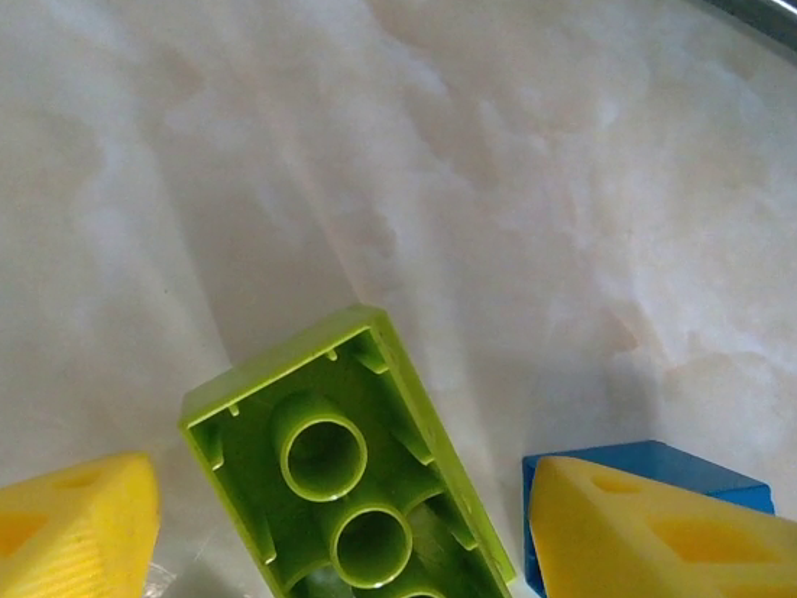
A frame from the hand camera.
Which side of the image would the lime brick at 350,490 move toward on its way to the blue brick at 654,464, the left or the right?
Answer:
right
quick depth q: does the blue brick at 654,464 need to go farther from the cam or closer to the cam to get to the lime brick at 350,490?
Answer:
closer
